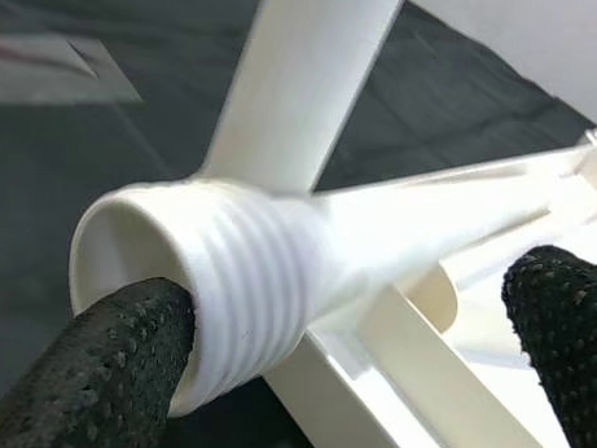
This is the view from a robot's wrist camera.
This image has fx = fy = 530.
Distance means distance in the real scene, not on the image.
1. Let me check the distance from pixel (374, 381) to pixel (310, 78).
Estimated: 0.113 metres.
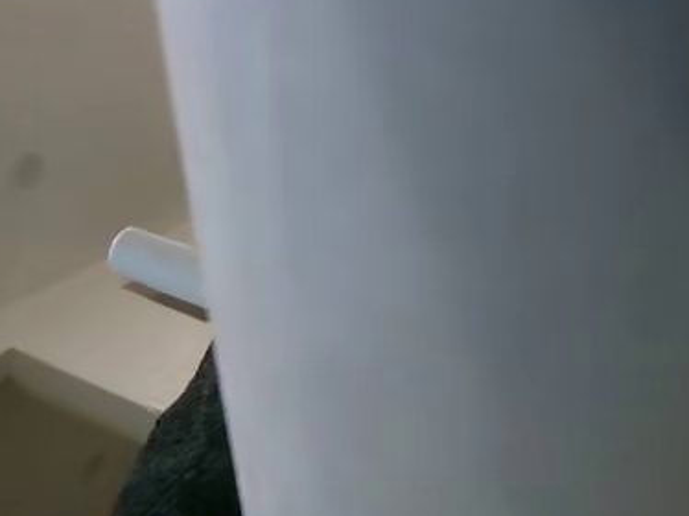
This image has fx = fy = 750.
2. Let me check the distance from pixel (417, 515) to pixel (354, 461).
Estimated: 0.007 metres.
